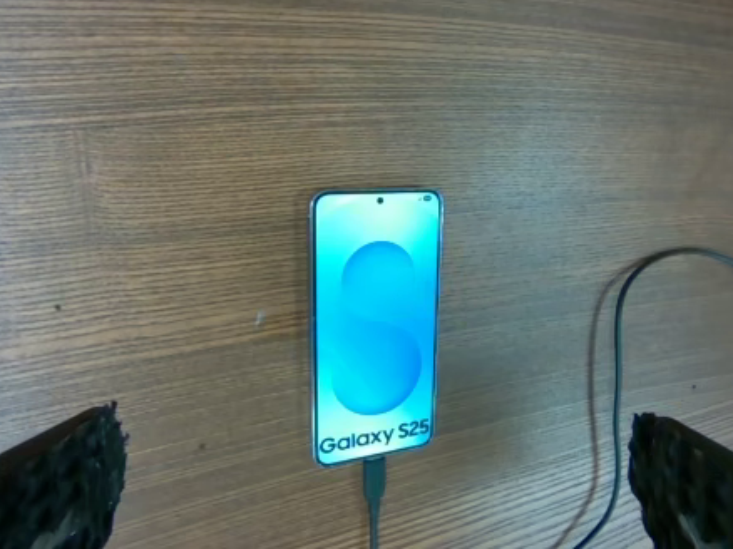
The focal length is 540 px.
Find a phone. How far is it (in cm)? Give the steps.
Pixel: (377, 228)
Edges: (376, 191), (376, 454)
Span in the image = 454 - 191 = 263 px
Physical span ≈ 14.3 cm
Depth = focal length * physical span / span in the image = 540 * 14.3 / 263 = 29.4 cm
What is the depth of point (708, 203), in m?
0.38
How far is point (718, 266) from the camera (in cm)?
40.0
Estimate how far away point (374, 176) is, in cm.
27.6
